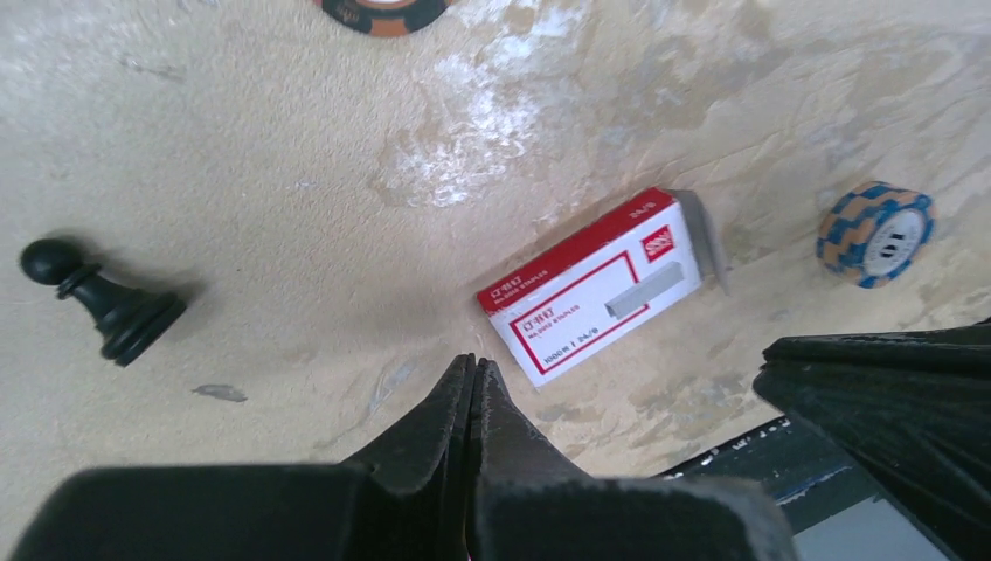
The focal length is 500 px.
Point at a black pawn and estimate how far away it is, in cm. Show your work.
Pixel: (136, 314)
Endpoints: (54, 240), (155, 340)
Apparent size = sqrt((155 - 54)^2 + (340 - 240)^2) = 142 px
Actual size: about 3.1 cm
Depth = focal length * actual size / apparent size = 500 * 3.1 / 142 = 10.9 cm
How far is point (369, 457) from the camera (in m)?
0.077
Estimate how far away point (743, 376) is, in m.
0.230
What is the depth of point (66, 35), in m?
0.101
